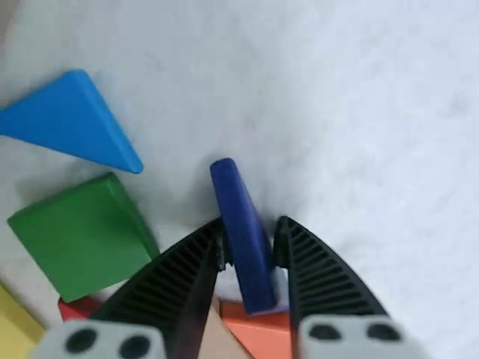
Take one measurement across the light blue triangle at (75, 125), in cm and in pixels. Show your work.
Physical size ~ 2.3 cm
Edge pixels: (67, 153), (89, 77)
Size in pixels = sqrt((89 - 67)**2 + (153 - 77)**2) = 79 px
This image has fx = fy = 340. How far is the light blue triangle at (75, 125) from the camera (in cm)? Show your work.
Distance = focal length * physical size / size in pixels = 340 * 2.3 / 79 = 9.9 cm
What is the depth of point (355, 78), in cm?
10.7
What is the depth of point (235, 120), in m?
0.109
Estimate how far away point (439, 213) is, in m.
0.125
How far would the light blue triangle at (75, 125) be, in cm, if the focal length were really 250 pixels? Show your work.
Distance = focal length * physical size / size in pixels = 250 * 2.3 / 79 = 7.3 cm
